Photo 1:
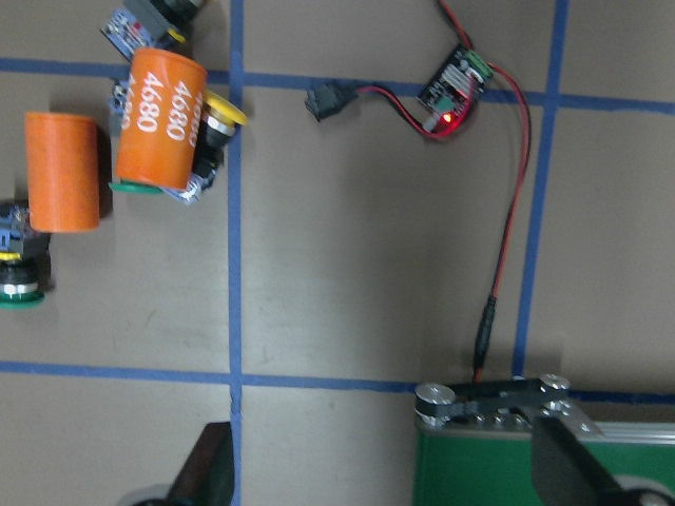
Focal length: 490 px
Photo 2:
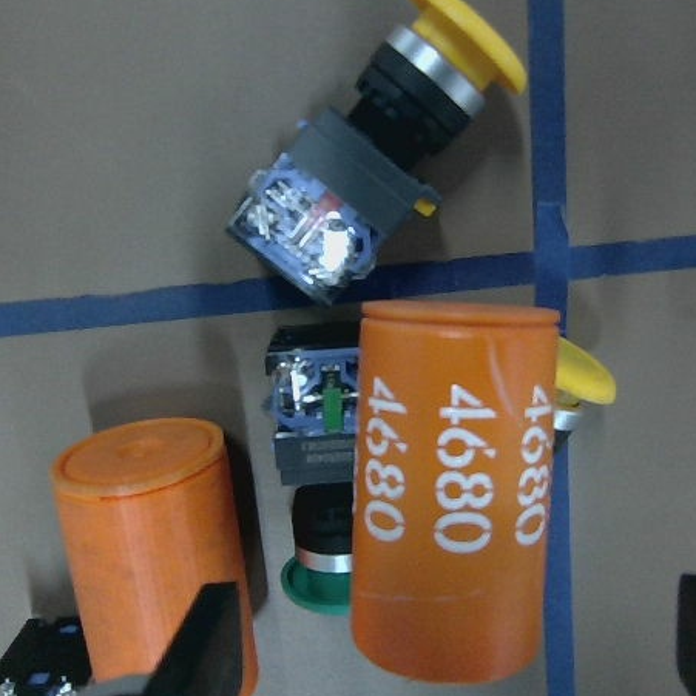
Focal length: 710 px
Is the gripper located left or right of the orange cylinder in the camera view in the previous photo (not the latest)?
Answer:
right
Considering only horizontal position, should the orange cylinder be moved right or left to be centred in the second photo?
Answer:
left
